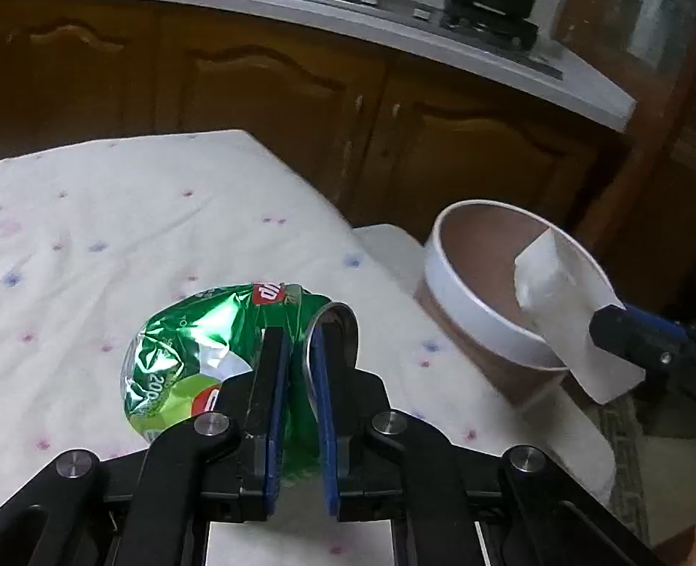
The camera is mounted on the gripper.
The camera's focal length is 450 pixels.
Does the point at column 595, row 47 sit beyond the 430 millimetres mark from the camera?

Yes

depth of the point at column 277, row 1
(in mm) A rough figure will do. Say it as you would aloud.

Six hundred seventy-one millimetres

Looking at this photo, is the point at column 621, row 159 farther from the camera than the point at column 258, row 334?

Yes

